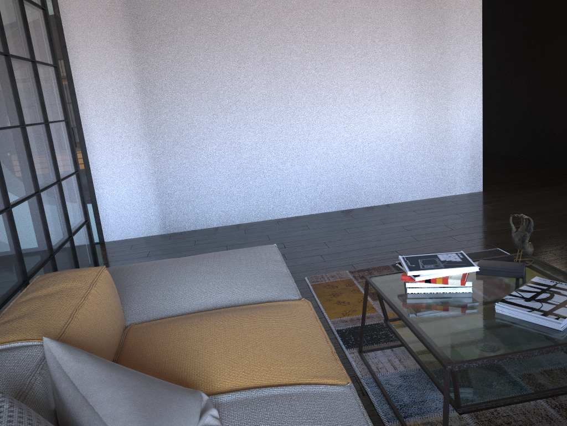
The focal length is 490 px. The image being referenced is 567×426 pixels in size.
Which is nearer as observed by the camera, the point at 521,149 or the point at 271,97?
the point at 271,97

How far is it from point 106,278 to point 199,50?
3.17 meters

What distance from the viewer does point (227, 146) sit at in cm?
477

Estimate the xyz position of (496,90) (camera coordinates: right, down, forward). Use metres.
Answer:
(3.20, -1.88, 7.36)

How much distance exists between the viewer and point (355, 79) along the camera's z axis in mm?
4803

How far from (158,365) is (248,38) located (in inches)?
144

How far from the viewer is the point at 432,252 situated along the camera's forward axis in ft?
11.7

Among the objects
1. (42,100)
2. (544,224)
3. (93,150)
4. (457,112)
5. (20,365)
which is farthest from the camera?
(457,112)

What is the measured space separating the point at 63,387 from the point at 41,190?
2.01 metres

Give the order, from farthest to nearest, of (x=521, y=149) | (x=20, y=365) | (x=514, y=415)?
(x=521, y=149) → (x=514, y=415) → (x=20, y=365)

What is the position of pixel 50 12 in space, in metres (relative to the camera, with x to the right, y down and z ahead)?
(-2.04, -1.78, 4.30)

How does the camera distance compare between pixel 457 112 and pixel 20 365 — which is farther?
pixel 457 112

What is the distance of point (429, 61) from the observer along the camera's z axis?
487 cm

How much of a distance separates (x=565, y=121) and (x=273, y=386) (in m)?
6.00

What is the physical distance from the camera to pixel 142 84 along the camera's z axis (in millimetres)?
4526

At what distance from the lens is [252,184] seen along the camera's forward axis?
16.0ft

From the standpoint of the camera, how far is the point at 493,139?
7.63m

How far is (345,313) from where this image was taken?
2727 millimetres

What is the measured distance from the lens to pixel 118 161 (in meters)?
4.64

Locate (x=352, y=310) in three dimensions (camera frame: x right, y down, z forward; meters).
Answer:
(0.39, 0.53, 2.75)

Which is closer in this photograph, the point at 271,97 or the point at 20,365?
the point at 20,365

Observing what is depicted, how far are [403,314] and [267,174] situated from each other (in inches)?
129

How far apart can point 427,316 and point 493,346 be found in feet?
0.89
